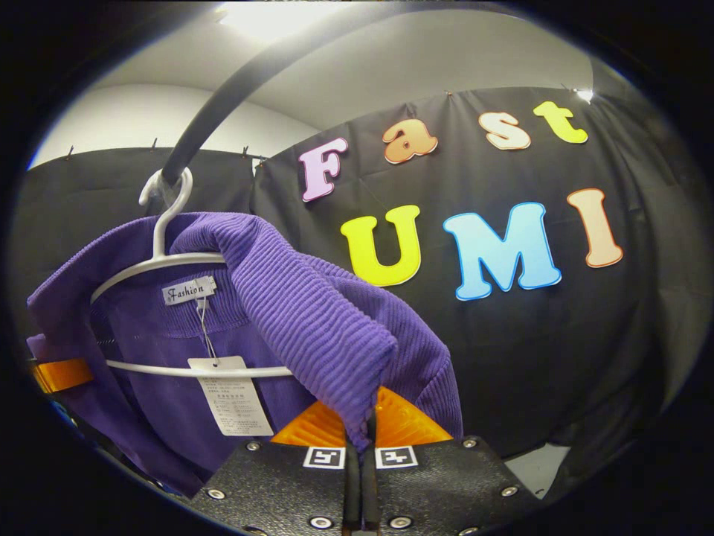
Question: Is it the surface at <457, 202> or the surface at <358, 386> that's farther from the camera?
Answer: the surface at <457, 202>

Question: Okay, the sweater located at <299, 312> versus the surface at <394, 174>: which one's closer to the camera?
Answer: the sweater located at <299, 312>

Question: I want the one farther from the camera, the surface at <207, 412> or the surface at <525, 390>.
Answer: the surface at <525, 390>

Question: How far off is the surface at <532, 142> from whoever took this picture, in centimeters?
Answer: 58.4 cm

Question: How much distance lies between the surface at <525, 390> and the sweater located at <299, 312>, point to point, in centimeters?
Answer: 96.4 cm

